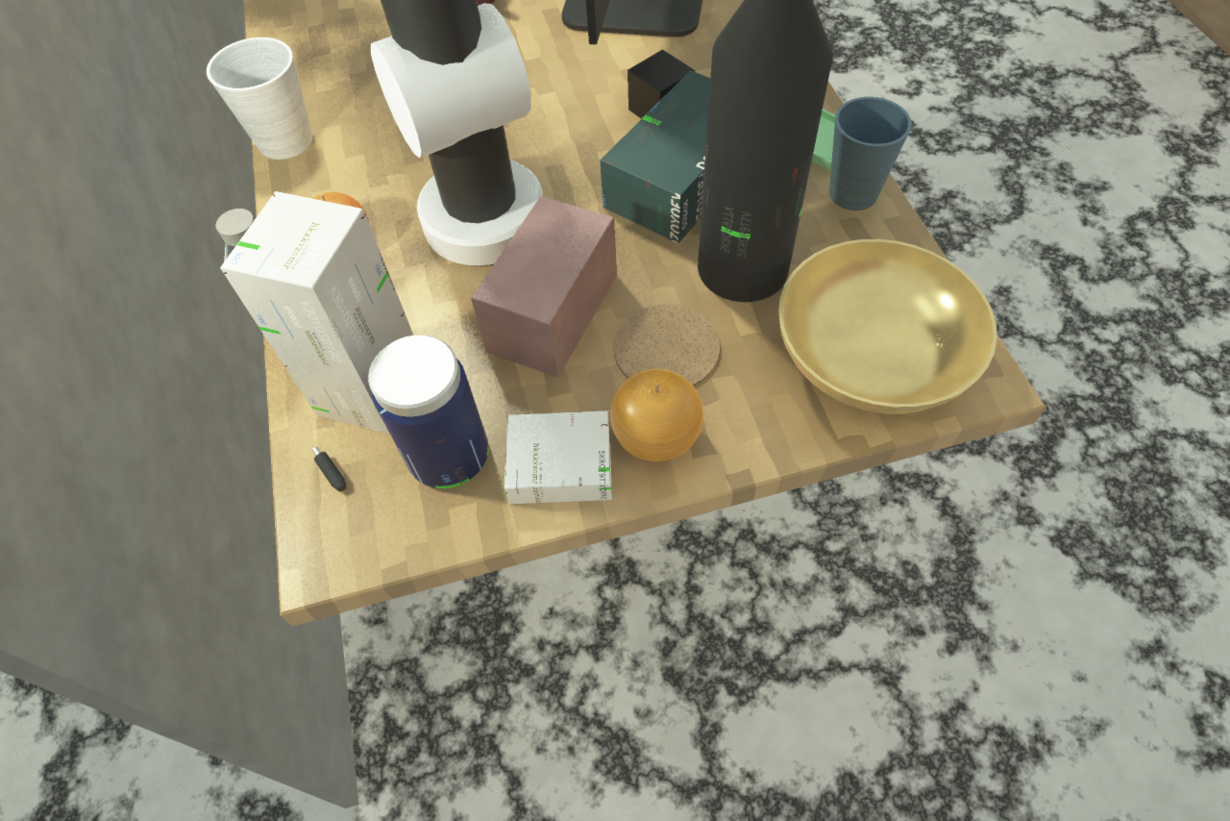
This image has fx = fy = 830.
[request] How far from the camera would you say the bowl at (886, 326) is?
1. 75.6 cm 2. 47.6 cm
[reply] 1
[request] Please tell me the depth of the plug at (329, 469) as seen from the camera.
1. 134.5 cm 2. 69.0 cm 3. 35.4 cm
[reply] 2
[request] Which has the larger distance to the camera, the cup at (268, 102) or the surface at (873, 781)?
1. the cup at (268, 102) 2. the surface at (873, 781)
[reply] 2
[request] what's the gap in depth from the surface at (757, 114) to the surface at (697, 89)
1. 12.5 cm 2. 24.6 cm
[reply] 2
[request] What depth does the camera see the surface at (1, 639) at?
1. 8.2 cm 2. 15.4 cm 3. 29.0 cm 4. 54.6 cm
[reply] 4
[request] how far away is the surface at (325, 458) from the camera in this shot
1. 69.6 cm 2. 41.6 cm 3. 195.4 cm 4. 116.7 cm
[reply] 1
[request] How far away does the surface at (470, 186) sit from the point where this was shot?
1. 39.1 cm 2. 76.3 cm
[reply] 2
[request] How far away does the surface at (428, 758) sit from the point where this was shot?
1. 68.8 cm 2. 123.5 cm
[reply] 2
